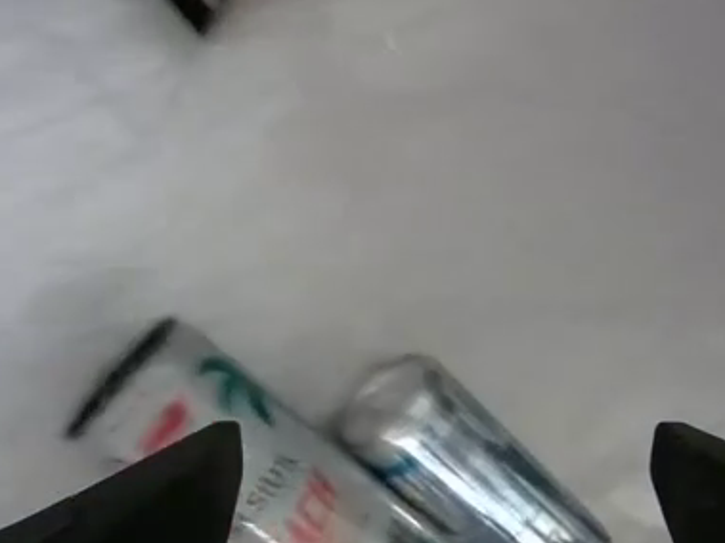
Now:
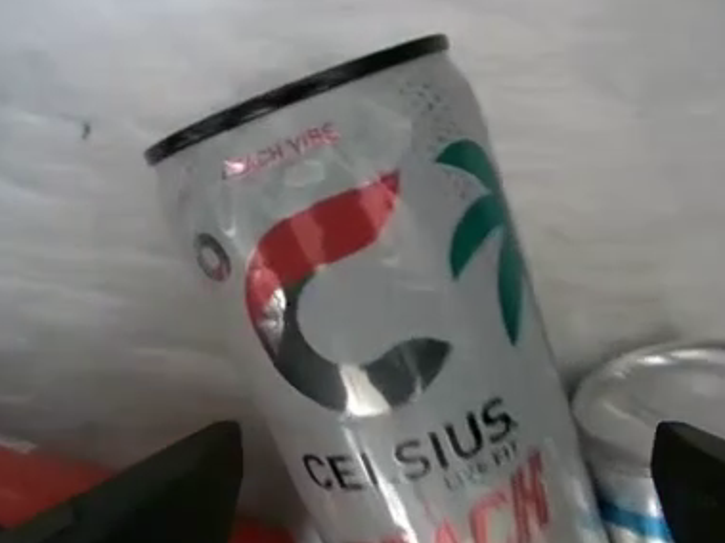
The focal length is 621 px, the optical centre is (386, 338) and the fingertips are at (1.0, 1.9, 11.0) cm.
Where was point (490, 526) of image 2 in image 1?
[310, 510]
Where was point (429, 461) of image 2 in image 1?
[264, 498]
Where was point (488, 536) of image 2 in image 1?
[311, 515]
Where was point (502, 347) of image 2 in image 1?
[268, 432]
